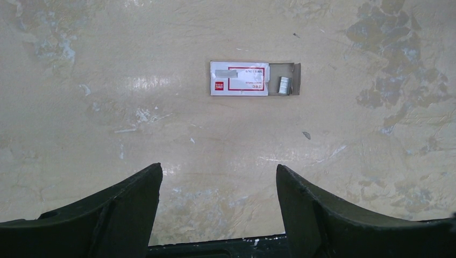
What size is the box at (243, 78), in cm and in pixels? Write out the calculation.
Real size ≈ 10.6 cm
Edges: (210, 78), (300, 79)
Apparent size = √((300 − 210)² + (79 − 78)²) = 90 px
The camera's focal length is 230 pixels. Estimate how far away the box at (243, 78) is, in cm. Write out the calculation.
Depth = focal length × real size ÷ apparent size = 230 × 10.6 ÷ 90 = 27.1 cm
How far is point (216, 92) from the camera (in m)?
0.27
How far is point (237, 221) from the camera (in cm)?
31.5
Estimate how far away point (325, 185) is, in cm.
31.7
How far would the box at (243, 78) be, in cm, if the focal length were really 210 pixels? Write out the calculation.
Depth = focal length × real size ÷ apparent size = 210 × 10.6 ÷ 90 = 24.7 cm
